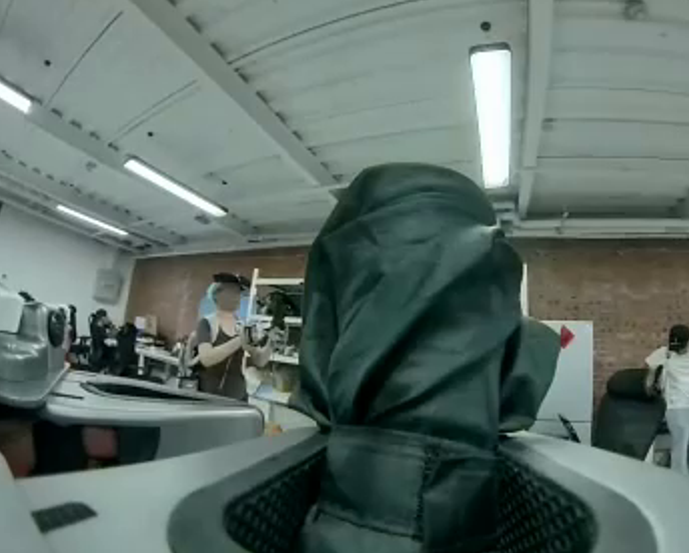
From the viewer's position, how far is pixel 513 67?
1.46m

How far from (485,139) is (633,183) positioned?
1.93 meters

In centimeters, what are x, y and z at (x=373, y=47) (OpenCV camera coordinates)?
(11.8, -141.5, 161.6)

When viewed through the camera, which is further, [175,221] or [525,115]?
[175,221]

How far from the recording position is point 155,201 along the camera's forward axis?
169.46 inches

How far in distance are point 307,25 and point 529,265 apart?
2.97m

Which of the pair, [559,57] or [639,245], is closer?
[559,57]

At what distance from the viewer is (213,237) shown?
16.846 ft

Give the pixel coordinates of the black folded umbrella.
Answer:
(393, 373)

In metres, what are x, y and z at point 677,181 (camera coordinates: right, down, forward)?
(3.132, -0.976, 1.740)

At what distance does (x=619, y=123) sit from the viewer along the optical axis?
1513mm

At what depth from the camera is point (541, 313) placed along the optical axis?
268.9 centimetres

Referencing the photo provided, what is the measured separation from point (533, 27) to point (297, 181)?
274.5 centimetres

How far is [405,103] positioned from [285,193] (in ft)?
6.33

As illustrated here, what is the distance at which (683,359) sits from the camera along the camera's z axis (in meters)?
1.39

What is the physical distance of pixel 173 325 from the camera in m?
5.24

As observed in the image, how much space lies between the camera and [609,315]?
231.9 centimetres

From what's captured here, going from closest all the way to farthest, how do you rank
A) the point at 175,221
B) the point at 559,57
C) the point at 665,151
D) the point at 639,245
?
the point at 559,57
the point at 665,151
the point at 639,245
the point at 175,221
